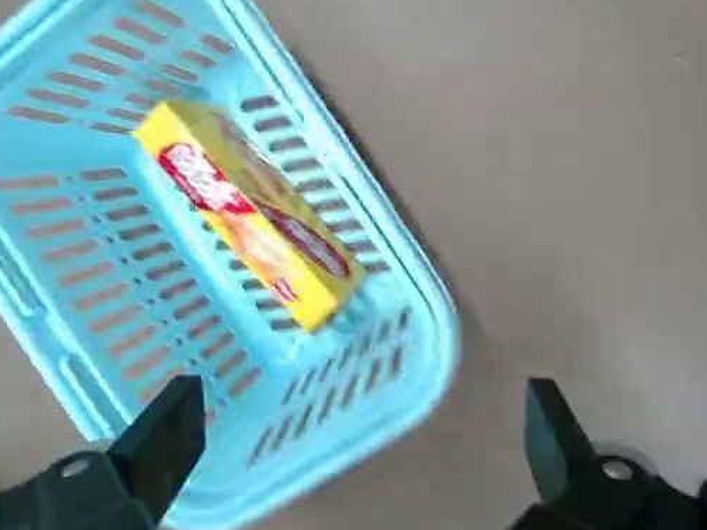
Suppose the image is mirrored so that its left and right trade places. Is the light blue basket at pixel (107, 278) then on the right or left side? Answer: Right.
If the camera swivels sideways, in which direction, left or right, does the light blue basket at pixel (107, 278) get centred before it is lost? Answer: Left.
